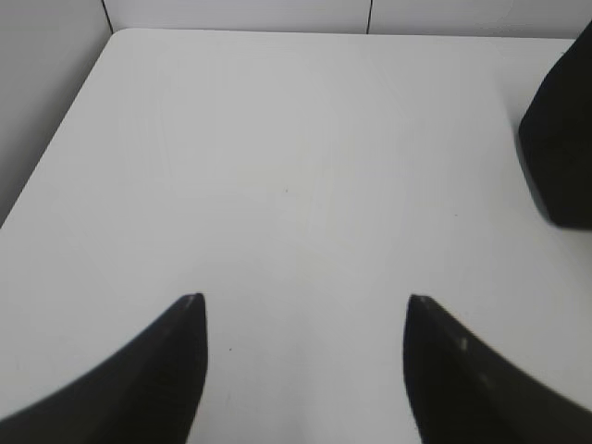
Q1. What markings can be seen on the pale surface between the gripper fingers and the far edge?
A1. A few tiny dark specks

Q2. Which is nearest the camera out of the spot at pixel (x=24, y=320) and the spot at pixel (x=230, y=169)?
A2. spot at pixel (x=24, y=320)

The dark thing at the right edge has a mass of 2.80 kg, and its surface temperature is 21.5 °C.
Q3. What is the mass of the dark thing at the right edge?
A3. 2.80 kg

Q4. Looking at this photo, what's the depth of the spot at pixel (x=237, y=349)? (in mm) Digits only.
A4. 360

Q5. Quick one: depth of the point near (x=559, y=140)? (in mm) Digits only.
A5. 441

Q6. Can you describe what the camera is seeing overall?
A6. The view is mostly a plain, pale, flat surface with almost nothing on it. Two dark gripper fingers reach in from the bottom, and part of a black angular object is visible at the right edge.

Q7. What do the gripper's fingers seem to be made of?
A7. They look like dark plastic or rubber, though the photo is too dark there to be certain.

